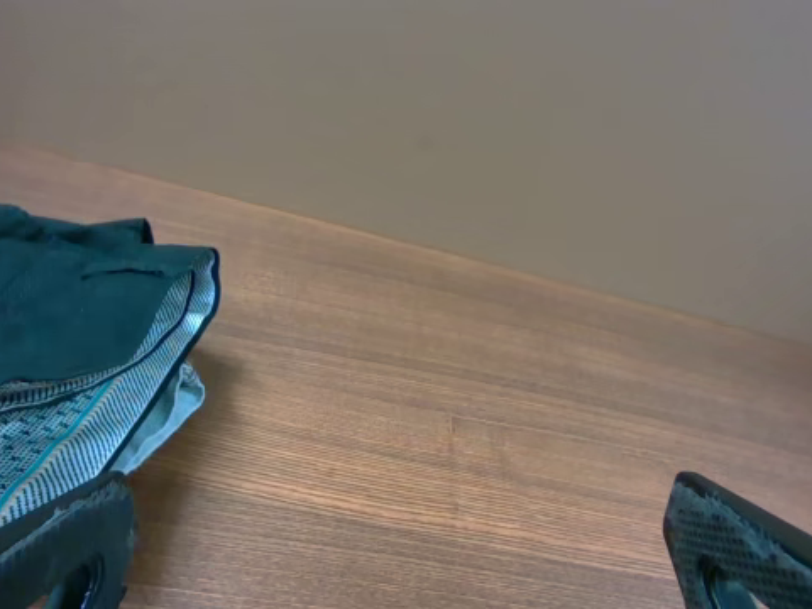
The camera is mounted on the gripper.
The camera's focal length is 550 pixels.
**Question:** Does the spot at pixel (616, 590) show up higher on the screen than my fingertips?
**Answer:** No.

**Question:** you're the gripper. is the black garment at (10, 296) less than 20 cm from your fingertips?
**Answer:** No.

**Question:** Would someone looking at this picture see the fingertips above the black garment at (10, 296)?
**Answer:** No.

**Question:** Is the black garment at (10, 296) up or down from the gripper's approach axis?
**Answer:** Down.

